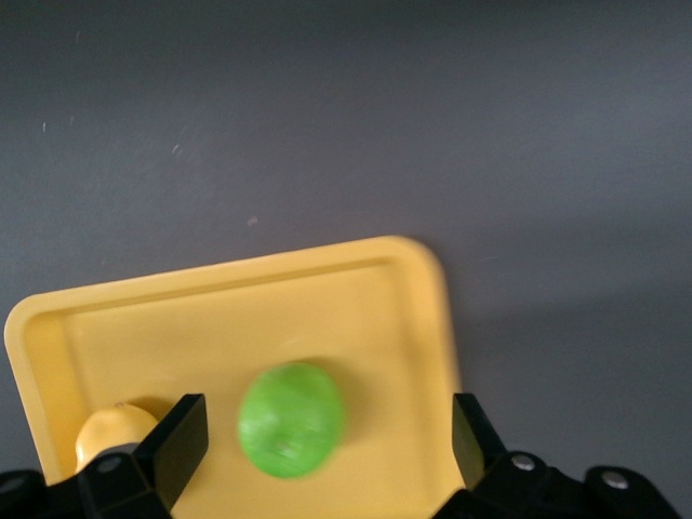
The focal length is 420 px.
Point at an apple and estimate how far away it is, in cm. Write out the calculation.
Position in the image: (292, 418)
Endpoints: (291, 363), (291, 477)
Apparent size = 477 - 363 = 114 px
Real size ≈ 7.7 cm
Distance from the camera = focal length * real size / apparent size = 420 * 7.7 / 114 = 28.4 cm
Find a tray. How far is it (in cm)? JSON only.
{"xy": [357, 292], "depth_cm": 32.4}
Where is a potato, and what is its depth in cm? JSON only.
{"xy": [109, 427], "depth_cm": 31.4}
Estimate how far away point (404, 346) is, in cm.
32.9
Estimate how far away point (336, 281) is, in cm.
32.4
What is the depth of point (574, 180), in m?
0.304
